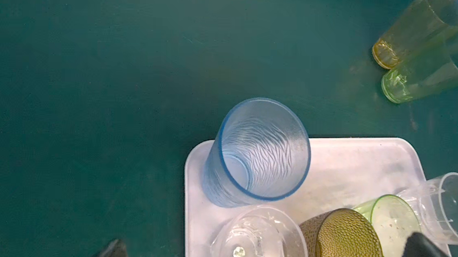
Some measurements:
To line up with the tray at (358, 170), the gripper must shift right.
In the gripper's forward direction, the gap from the tips to the tray measures 26.0 centimeters.
